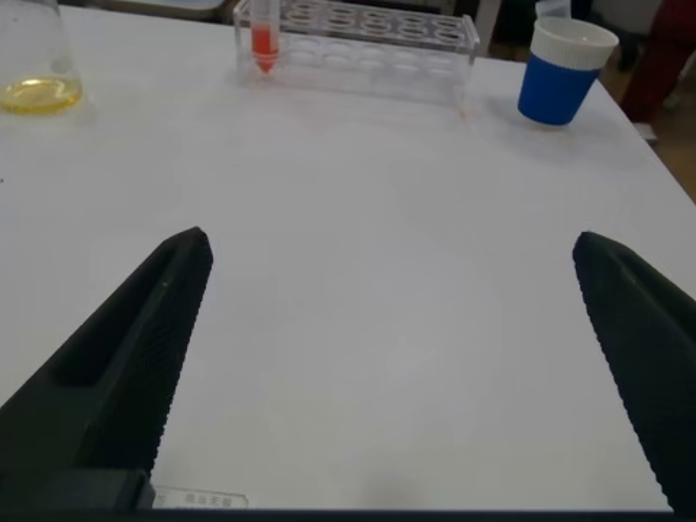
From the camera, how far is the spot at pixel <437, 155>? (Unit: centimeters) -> ~43.5 centimeters.
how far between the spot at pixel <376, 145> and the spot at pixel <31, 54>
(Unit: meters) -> ~0.302 meters.
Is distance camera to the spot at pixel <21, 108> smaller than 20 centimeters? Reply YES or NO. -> NO.
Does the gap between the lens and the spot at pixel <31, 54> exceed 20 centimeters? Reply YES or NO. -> YES.
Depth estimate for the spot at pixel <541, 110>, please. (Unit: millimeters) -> ~482 millimeters.
